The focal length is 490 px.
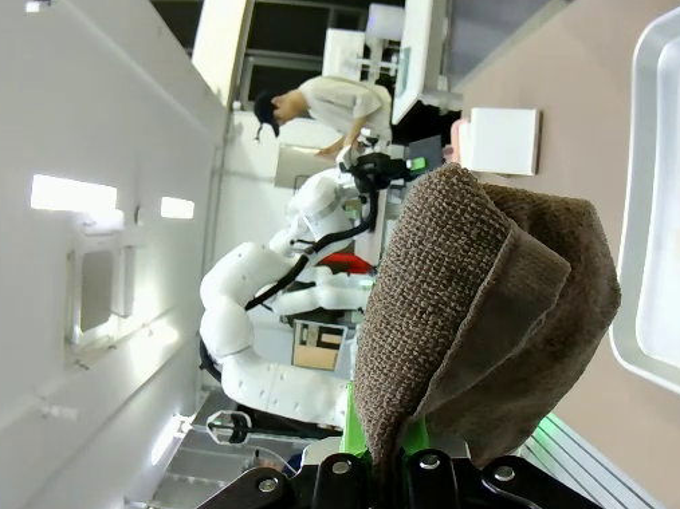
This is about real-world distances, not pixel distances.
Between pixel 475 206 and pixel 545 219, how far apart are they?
1.25 inches

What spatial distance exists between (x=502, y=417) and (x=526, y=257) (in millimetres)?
60

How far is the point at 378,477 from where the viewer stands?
108 mm

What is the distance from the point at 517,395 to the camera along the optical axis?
13.5cm

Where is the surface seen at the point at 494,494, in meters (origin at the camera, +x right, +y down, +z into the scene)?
(0.031, 0.049, 0.087)

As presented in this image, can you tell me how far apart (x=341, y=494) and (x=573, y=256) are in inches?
3.41

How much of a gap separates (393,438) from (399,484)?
0.012m

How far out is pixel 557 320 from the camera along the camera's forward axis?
12.8 cm

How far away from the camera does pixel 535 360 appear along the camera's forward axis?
132 millimetres

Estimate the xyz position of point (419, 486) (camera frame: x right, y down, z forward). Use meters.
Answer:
(0.016, 0.047, 0.091)

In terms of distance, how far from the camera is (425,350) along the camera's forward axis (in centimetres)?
10.6

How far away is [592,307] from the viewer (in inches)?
5.11

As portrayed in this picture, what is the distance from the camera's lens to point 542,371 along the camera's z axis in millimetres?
135

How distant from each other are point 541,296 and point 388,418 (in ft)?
0.150

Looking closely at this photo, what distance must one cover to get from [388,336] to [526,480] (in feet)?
0.146

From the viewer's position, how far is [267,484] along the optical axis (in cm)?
9.2

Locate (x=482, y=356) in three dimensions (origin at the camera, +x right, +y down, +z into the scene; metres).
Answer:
(0.033, 0.024, 0.110)

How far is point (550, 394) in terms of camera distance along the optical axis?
0.142m
